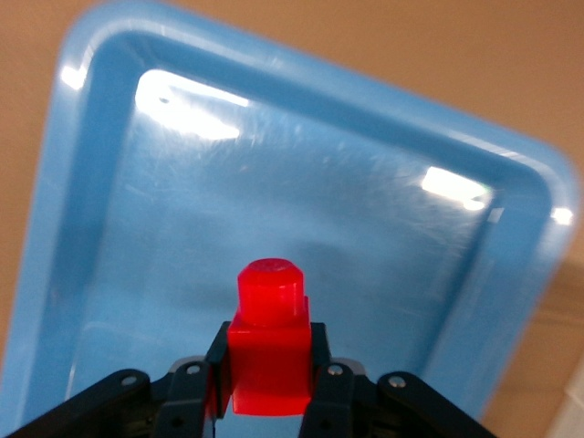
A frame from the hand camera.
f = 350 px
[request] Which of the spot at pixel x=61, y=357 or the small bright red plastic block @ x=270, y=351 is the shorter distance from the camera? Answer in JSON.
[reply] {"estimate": "small bright red plastic block @ x=270, y=351"}
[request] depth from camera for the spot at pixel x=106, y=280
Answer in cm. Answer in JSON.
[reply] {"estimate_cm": 21}
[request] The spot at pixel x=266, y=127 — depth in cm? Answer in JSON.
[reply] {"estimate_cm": 19}
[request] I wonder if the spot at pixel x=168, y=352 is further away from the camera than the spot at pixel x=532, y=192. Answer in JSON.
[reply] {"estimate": true}
